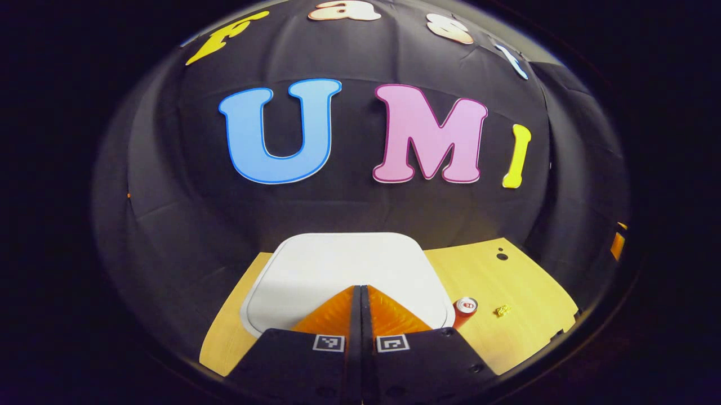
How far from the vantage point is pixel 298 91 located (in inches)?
13.05

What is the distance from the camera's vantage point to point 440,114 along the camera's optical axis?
1.287 feet

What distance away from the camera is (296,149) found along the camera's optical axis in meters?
0.410

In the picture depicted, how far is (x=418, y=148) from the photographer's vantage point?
1.443 feet

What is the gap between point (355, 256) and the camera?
234 millimetres

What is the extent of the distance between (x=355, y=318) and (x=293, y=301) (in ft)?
0.298

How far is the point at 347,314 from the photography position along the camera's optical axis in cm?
9.7

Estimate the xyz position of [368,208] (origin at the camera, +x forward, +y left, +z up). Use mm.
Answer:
(531, -22, -3)

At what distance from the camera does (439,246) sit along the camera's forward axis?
26.25 inches

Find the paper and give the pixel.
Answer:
(501,310)

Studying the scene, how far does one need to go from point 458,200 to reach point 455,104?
353 mm

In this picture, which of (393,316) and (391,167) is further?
(391,167)

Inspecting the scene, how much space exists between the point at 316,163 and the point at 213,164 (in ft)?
1.087

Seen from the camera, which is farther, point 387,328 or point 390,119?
point 390,119

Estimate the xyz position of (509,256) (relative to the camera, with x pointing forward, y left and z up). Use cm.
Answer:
(56.6, -66.0, -24.5)

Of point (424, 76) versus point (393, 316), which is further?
point (424, 76)

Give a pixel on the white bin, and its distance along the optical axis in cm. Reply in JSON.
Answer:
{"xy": [343, 267], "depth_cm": 21.2}

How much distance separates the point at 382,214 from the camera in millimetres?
545

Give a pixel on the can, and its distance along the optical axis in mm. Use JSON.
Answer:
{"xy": [465, 307], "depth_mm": 285}

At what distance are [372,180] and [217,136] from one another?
477mm
